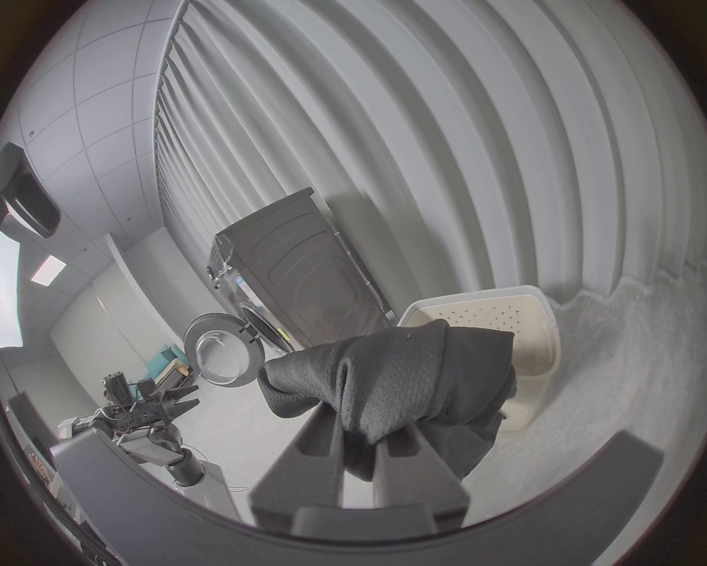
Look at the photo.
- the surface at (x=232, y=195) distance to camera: 1.165 metres.
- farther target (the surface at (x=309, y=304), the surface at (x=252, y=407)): The surface at (x=252, y=407).
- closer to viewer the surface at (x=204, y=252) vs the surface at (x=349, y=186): The surface at (x=349, y=186).
